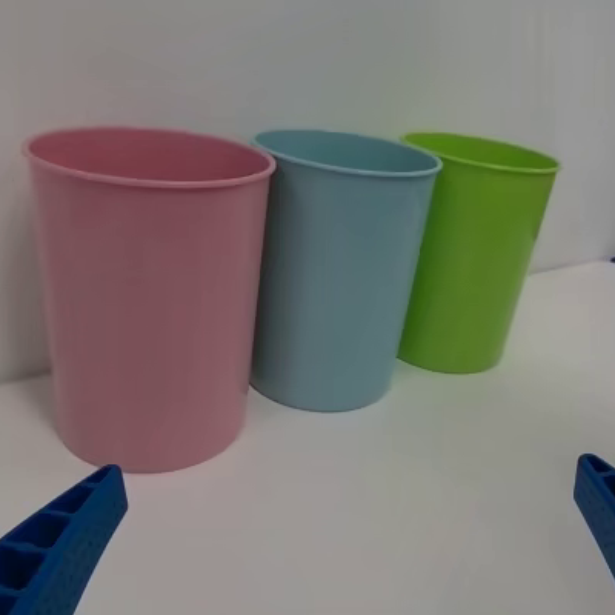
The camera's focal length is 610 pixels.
(1) What's your best estimate of how long the pink bin at <151, 271> is (cm)? Digits only.
Solution: 26.4
(2) The pink bin at <151, 271> width (cm)? Digits only.
Solution: 14.3
(3) What's the distance to the light blue bin at <343, 237> from the camera position (cm)? Digits only.
Solution: 47.7
(4) Quick one: depth of the pink bin at <151, 271> (cm)? Digits only.
Solution: 38.0
